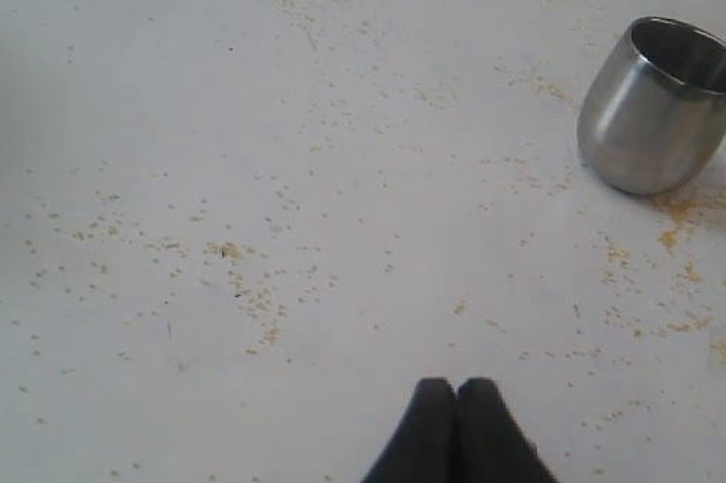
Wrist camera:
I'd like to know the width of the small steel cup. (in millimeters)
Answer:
roughly 69 mm
